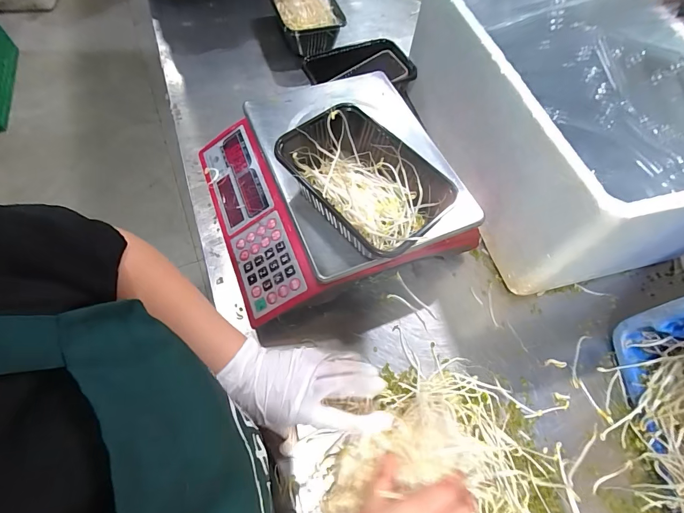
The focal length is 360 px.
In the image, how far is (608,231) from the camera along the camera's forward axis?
347mm

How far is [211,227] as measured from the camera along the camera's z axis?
20.75 inches

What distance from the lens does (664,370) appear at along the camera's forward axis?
433 millimetres

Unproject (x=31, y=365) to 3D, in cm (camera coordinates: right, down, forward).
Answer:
(-15.5, 5.4, 17.9)

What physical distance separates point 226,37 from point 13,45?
180.0cm

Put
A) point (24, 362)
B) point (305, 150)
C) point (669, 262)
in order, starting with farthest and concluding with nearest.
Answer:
point (669, 262) → point (305, 150) → point (24, 362)

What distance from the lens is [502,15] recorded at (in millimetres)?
475

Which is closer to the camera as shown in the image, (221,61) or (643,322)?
(643,322)

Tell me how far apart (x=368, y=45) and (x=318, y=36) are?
0.332ft

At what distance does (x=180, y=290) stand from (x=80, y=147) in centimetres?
182.2

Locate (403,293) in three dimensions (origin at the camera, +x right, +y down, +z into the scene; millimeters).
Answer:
(86, 51, 497)

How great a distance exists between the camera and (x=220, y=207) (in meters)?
0.501

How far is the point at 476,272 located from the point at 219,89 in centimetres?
56.8

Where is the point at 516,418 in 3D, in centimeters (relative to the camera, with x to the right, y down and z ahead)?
(21.0, 19.5, 43.0)

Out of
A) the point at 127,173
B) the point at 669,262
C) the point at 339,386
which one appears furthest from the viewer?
the point at 127,173

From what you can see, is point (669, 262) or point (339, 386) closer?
point (339, 386)

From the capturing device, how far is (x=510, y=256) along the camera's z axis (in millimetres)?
483

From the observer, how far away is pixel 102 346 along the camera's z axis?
208 millimetres

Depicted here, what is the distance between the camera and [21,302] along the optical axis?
7.64 inches

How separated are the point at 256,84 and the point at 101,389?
63.1 centimetres

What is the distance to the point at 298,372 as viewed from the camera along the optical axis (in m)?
0.354

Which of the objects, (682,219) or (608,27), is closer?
(682,219)

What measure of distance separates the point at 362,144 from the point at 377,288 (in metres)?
0.196
